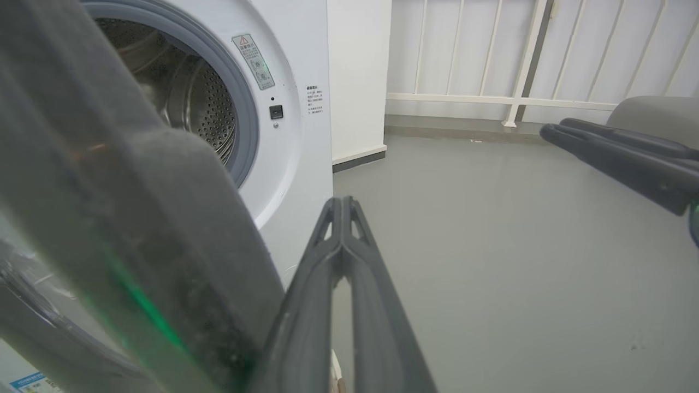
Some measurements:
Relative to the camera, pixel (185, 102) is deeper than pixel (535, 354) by 11 centimetres.
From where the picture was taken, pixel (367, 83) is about 118 centimetres away.
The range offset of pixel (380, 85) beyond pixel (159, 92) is 57 centimetres.
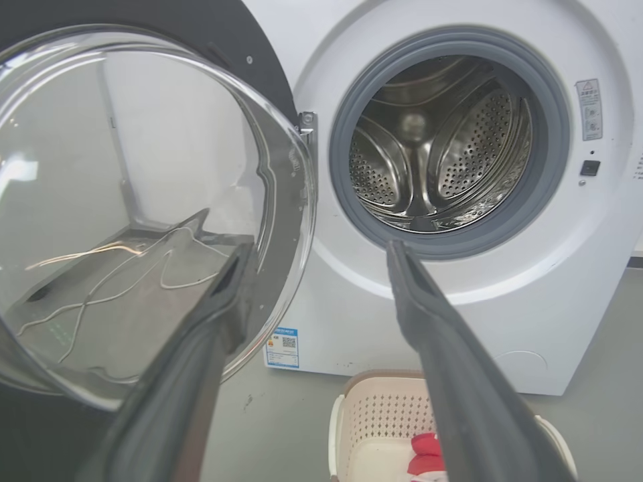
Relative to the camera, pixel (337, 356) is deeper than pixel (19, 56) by 48 centimetres.
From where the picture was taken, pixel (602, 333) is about 82 centimetres away.
